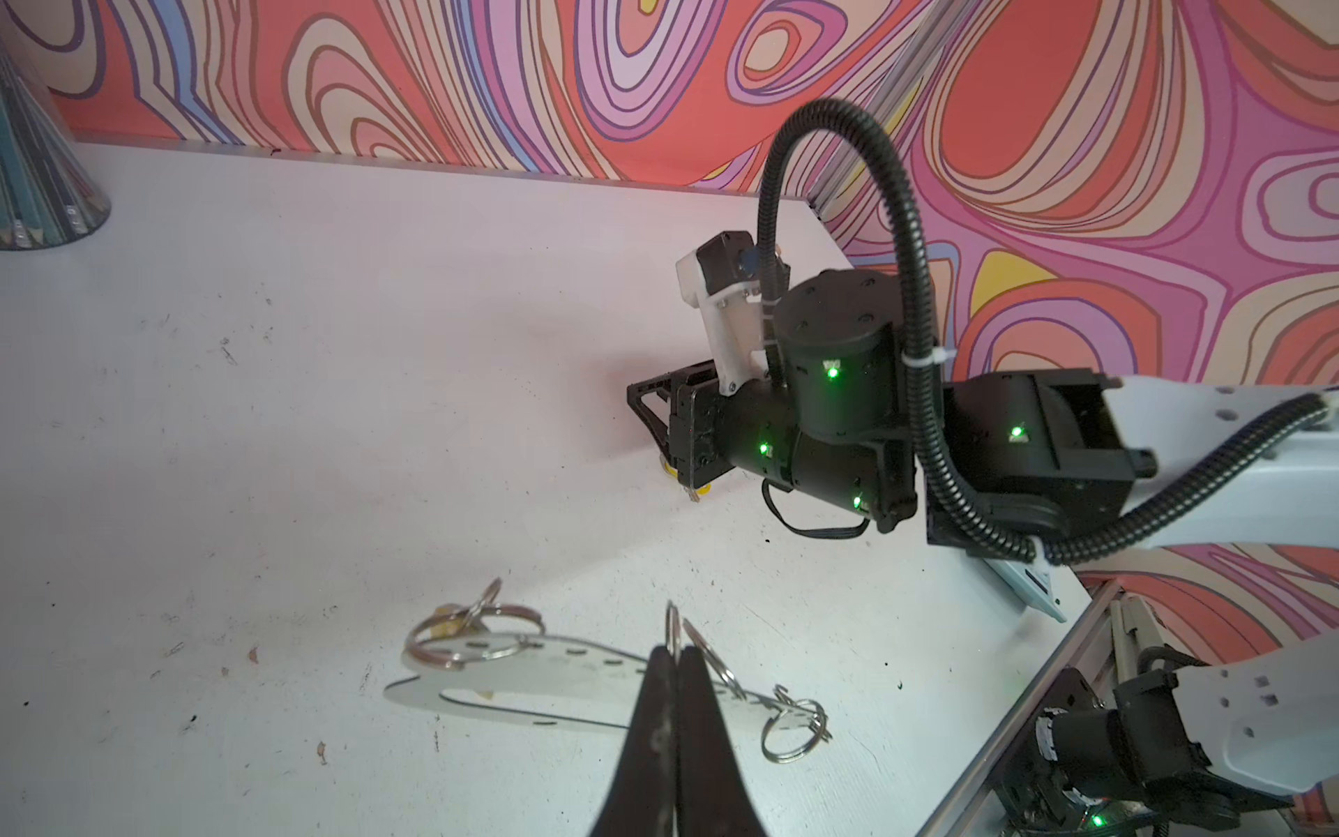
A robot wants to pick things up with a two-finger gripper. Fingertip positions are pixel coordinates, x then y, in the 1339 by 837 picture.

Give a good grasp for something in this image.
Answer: [[759, 732], [769, 671]]

